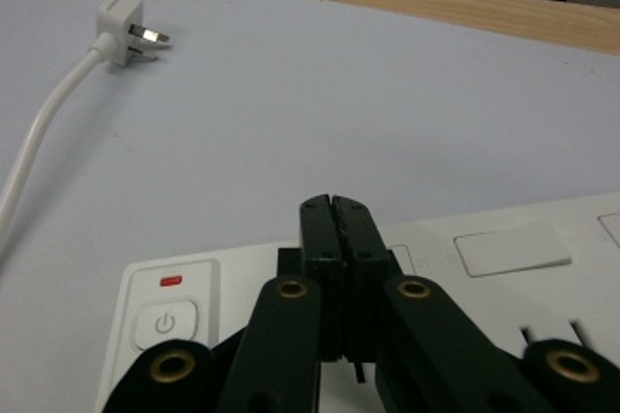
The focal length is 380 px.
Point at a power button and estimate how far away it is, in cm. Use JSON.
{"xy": [167, 320], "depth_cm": 10.9}
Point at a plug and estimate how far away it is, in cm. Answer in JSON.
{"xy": [124, 32], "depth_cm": 22.6}
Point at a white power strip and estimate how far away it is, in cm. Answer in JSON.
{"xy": [551, 269], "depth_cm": 10.6}
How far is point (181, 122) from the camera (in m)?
0.206
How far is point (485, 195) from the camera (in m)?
0.154
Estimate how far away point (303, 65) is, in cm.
22.7
